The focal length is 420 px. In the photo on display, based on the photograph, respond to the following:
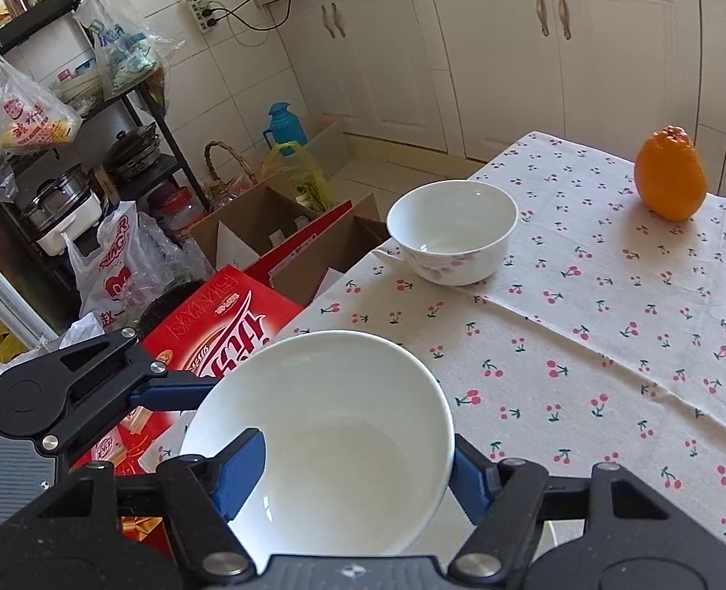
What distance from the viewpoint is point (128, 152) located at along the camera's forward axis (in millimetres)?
1254

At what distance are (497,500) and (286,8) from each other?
1858mm

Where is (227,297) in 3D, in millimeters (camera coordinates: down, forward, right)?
(2, 669, -218)

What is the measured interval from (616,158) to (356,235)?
56.0 cm

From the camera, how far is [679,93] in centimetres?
69.7

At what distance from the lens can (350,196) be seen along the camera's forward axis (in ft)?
5.311

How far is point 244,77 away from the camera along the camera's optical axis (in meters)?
1.595

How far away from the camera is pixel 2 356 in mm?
809

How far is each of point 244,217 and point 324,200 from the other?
1.012ft

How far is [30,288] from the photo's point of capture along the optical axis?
3.461ft

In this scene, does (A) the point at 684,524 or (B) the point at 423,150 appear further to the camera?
(B) the point at 423,150

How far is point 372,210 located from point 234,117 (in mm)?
1095

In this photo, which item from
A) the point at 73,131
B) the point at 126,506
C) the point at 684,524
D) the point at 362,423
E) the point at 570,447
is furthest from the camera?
the point at 73,131

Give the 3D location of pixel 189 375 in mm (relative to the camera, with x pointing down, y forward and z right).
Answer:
(34, 176, -76)

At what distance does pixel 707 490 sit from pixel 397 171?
1.590m

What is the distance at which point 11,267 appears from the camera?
3.308ft

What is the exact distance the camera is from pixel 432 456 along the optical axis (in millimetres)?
131

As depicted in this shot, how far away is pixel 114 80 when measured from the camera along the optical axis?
0.966 metres

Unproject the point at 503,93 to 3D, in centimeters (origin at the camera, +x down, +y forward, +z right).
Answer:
(-59.5, 110.6, 40.5)

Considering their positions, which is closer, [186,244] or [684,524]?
[684,524]

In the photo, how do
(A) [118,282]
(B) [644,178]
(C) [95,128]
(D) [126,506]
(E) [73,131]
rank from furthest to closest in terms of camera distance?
(C) [95,128], (A) [118,282], (E) [73,131], (B) [644,178], (D) [126,506]

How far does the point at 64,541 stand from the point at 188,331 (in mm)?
634

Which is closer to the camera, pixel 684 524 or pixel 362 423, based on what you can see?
pixel 684 524
